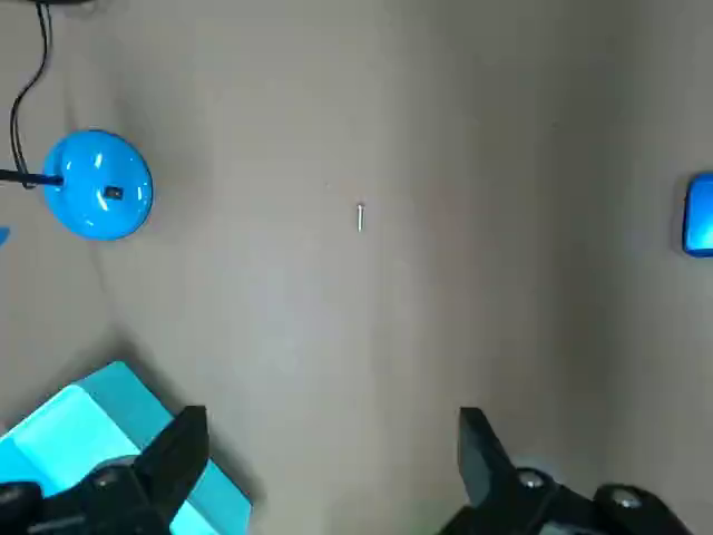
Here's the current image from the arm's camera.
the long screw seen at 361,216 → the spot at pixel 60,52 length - 42.8 cm
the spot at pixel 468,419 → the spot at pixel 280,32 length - 54.1 cm
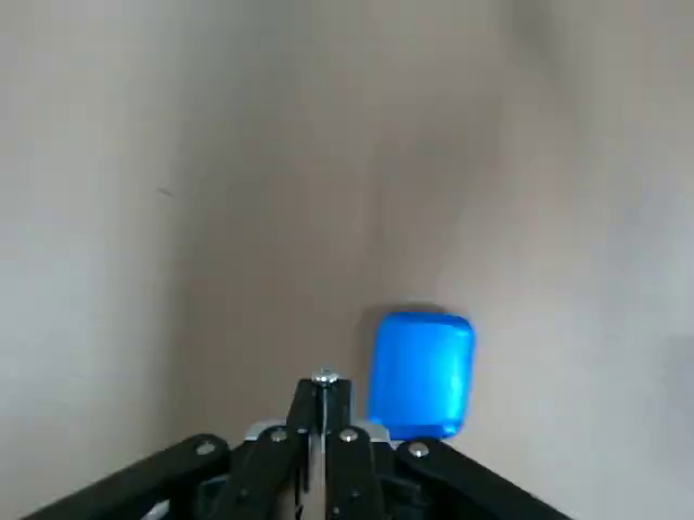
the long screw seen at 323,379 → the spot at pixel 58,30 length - 29.8 cm
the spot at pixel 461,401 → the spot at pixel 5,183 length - 36.2 cm
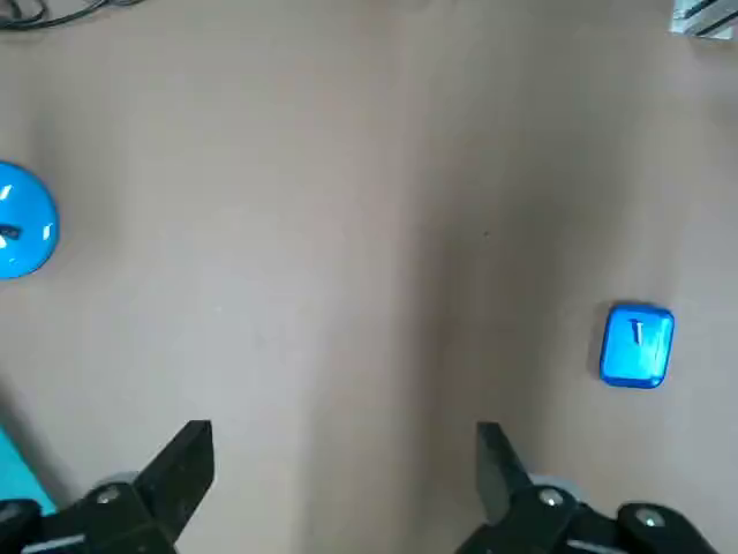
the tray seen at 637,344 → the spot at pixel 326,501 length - 45.6 cm
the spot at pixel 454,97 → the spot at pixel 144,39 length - 37.4 cm
